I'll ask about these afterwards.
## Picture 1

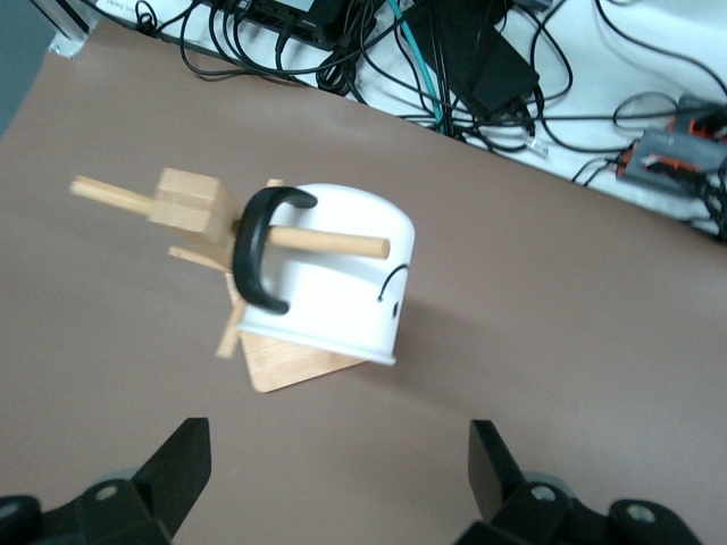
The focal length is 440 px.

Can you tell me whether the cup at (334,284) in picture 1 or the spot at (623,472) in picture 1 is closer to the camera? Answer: the cup at (334,284) in picture 1
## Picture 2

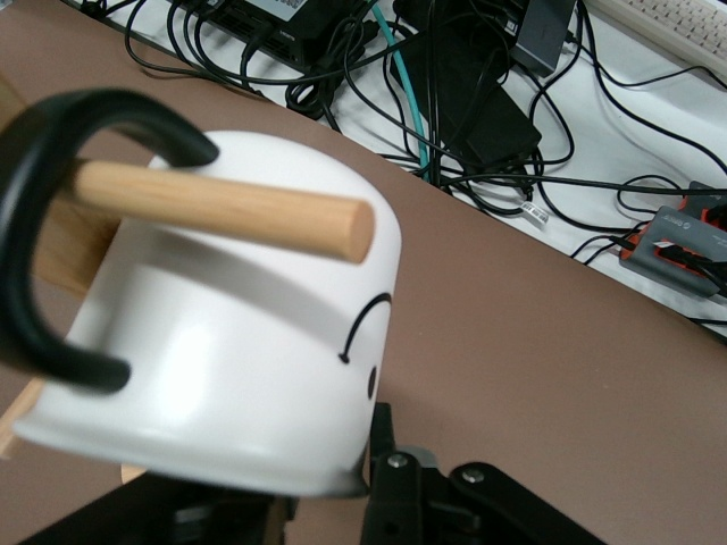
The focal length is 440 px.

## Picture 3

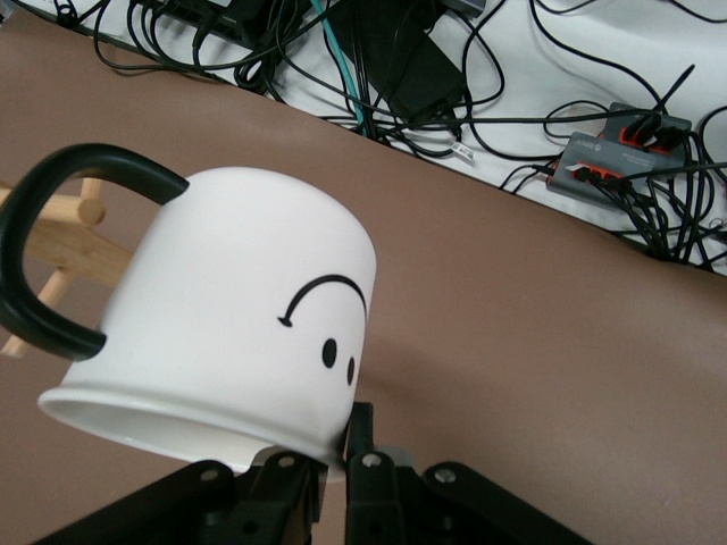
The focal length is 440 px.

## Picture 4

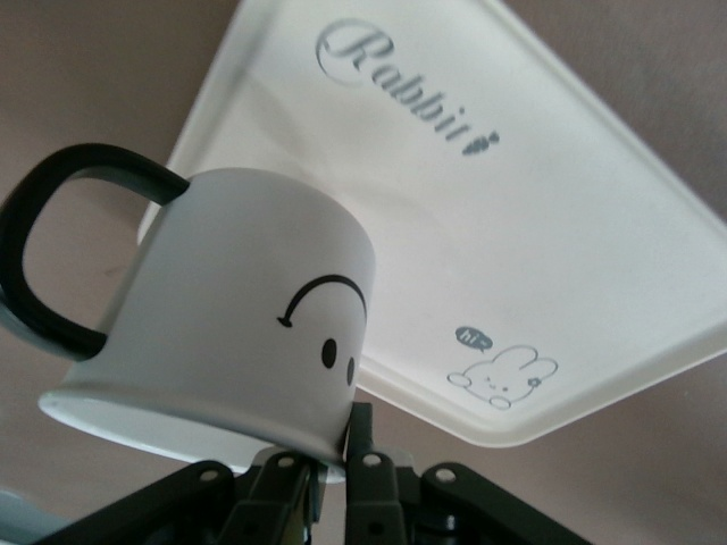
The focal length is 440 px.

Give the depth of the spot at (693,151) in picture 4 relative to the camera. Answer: approximately 0.194 m
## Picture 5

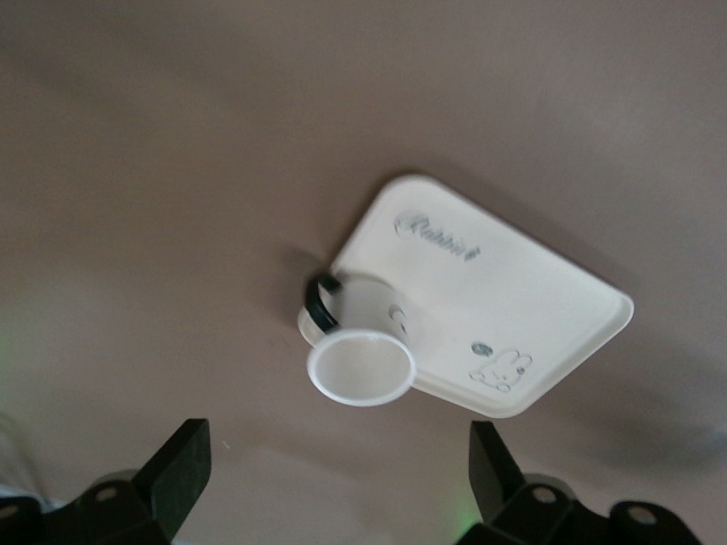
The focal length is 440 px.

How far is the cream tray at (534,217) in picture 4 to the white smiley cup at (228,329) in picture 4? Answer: approximately 0.169 m
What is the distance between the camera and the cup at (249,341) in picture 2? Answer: approximately 0.099 m
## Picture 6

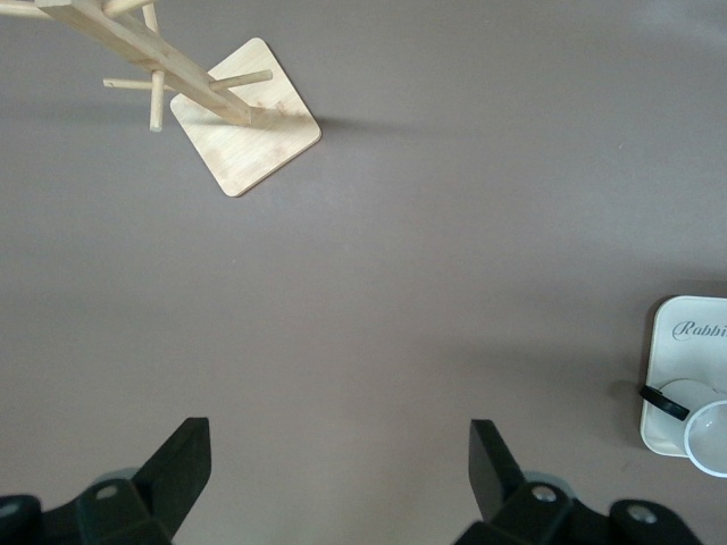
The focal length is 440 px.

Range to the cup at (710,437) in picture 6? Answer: approximately 0.568 m
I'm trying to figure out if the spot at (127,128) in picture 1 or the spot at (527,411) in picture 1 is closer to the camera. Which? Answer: the spot at (527,411) in picture 1
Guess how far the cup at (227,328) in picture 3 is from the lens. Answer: approximately 0.108 m
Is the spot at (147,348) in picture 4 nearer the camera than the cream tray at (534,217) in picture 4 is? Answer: yes
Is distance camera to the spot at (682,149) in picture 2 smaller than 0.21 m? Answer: no
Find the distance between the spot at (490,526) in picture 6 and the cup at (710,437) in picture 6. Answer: approximately 0.659 m
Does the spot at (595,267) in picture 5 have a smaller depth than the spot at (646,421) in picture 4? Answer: no
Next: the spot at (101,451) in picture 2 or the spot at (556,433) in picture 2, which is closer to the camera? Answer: the spot at (101,451) in picture 2
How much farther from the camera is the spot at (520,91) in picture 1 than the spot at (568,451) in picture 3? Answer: 0.104 m
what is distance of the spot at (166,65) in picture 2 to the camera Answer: approximately 0.481 m
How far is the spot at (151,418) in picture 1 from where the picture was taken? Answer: approximately 0.497 m
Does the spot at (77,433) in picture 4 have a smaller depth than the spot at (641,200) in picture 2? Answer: yes
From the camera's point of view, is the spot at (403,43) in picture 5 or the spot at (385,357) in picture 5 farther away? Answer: the spot at (385,357) in picture 5
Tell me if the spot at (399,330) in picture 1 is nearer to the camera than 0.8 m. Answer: yes
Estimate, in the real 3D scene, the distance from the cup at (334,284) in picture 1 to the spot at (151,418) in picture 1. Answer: approximately 0.388 m
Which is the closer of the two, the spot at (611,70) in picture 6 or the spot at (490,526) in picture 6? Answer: the spot at (490,526) in picture 6
